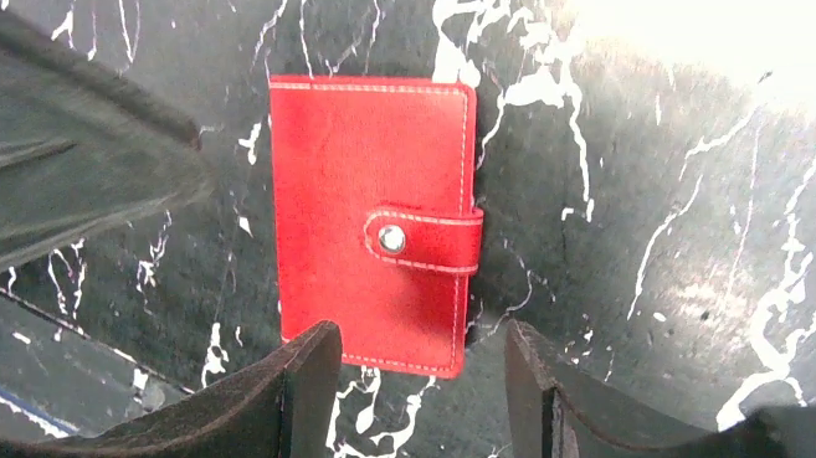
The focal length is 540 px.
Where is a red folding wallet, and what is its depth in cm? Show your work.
Location: (378, 217)
Opposite edges: (373, 79), (384, 369)
Span in pixels = sqrt((384 - 373)**2 + (369 - 79)**2) = 290 px
Actual span ~ 10.6 cm
Depth = focal length * actual span / span in pixels = 540 * 10.6 / 290 = 19.7 cm
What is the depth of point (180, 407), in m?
0.087
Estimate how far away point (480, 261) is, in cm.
20.4
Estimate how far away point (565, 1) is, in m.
0.170
